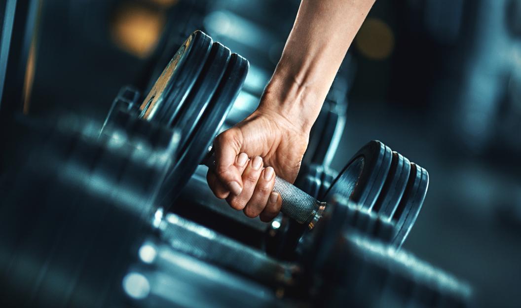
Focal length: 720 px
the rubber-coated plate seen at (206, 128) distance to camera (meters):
0.679
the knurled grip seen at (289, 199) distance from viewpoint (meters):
0.724
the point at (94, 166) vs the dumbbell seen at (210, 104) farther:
dumbbell seen at (210, 104)
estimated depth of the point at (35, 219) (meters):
0.524
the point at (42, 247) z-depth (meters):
0.522
